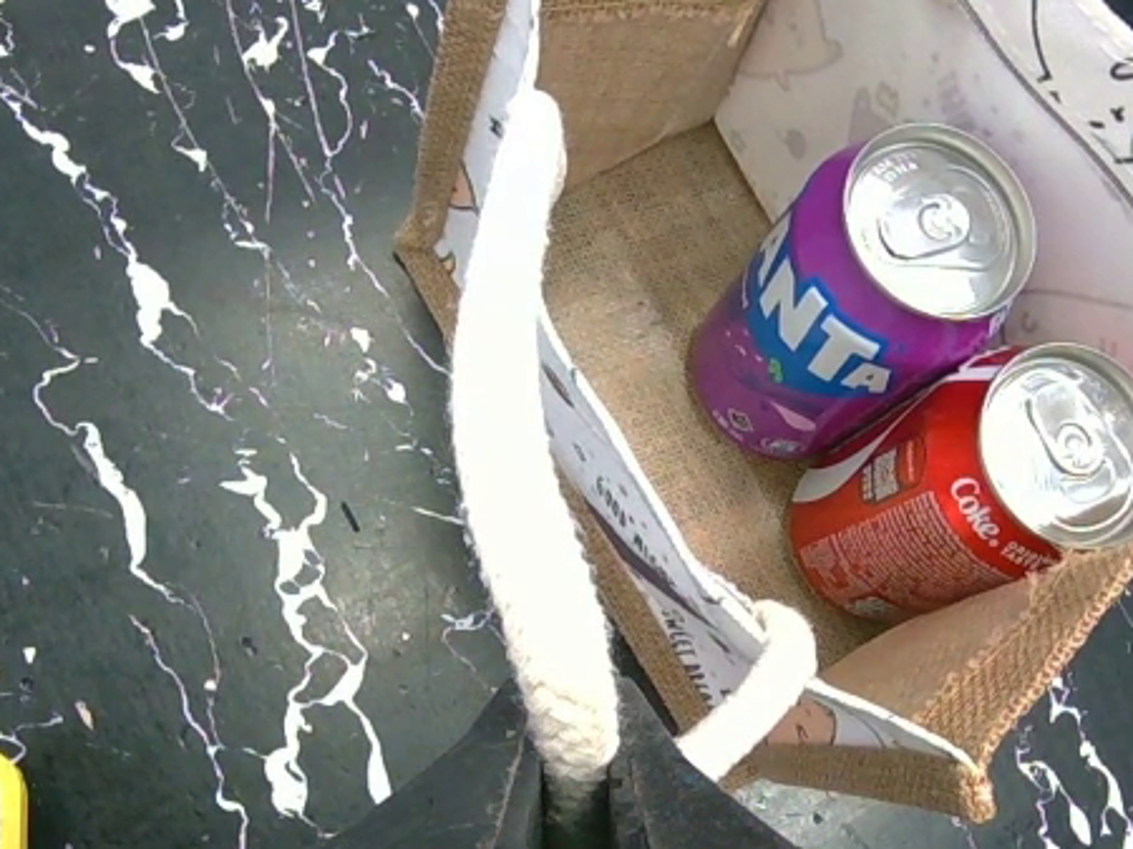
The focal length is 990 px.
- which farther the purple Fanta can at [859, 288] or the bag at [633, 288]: The bag
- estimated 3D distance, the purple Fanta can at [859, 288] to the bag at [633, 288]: 12.2 cm
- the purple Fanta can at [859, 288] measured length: 11.8 cm
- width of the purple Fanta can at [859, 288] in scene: 6.1 cm
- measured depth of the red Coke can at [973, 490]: 24.4 cm
